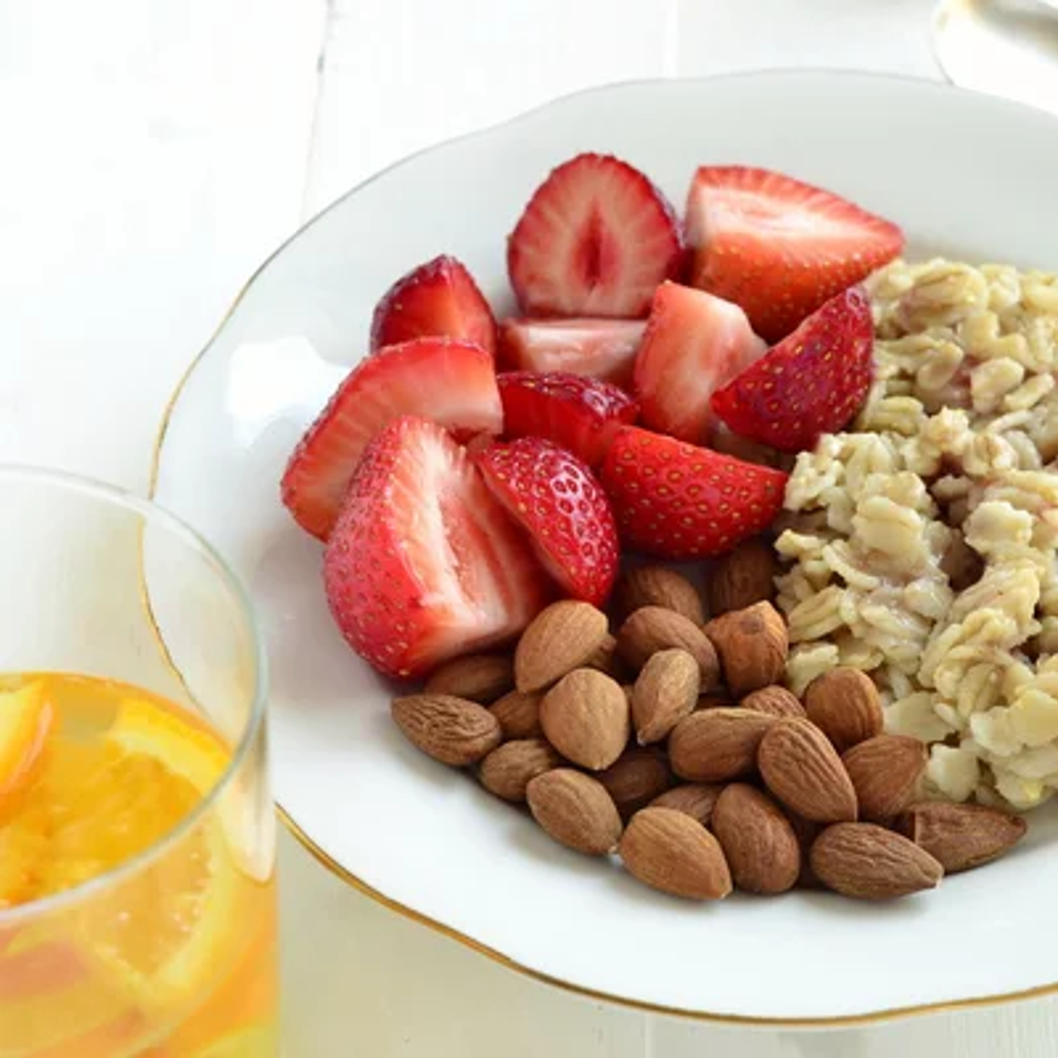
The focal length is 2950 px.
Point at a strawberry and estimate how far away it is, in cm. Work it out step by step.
Pixel: (427, 556)
Opposite edges: (398, 419), (445, 659)
Size in pixels = sqrt((445 - 398)^2 + (659 - 419)^2) = 245 px
Real size: about 4.4 cm
Distance from the camera = focal length * real size / size in pixels = 2950 * 4.4 / 245 = 53.0 cm
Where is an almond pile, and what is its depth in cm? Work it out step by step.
Pixel: (699, 747)
Opposite edges: (435, 673), (1022, 837)
Size in pixels = sqrt((1022 - 435)^2 + (837 - 673)^2) = 609 px
Real size: about 10.8 cm
Distance from the camera = focal length * real size / size in pixels = 2950 * 10.8 / 609 = 52.3 cm
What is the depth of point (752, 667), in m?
0.541
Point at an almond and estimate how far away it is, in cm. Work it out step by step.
Pixel: (961, 831)
Opposite edges: (900, 826), (1022, 837)
Size in pixels = sqrt((1022 - 900)^2 + (837 - 826)^2) = 122 px
Real size: about 2.2 cm
Distance from the camera = focal length * real size / size in pixels = 2950 * 2.2 / 122 = 53.2 cm
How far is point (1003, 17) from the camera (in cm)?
72.4
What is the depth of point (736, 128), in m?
0.652
